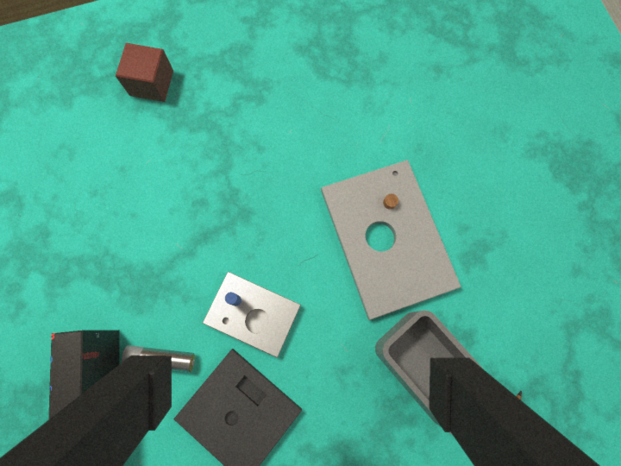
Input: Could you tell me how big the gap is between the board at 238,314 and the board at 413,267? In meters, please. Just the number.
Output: 0.05
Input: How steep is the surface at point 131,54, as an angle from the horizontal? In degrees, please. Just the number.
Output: 0
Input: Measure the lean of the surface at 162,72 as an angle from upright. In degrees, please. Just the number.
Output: 0
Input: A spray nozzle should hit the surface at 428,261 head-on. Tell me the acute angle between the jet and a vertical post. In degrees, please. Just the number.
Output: 0
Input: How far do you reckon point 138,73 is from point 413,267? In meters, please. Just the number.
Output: 0.27
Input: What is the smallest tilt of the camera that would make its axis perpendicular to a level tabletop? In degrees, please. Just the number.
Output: 13
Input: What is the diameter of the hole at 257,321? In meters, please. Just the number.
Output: 0.02
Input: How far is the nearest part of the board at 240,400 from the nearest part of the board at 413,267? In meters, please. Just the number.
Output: 0.08
